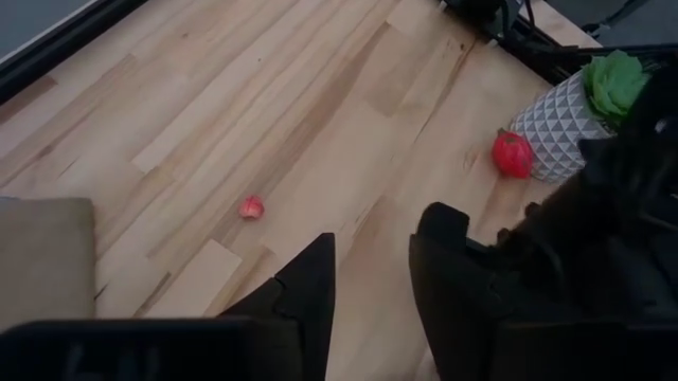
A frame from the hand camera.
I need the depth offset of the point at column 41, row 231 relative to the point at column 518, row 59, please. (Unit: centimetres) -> about -29.3 cm
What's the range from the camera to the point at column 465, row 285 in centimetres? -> about 7.1 cm
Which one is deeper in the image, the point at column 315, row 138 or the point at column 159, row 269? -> the point at column 315, row 138
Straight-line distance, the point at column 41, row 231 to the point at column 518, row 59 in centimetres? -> about 71.6 cm
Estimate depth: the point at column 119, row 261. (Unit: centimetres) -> about 33.8 cm
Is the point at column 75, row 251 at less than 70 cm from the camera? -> yes
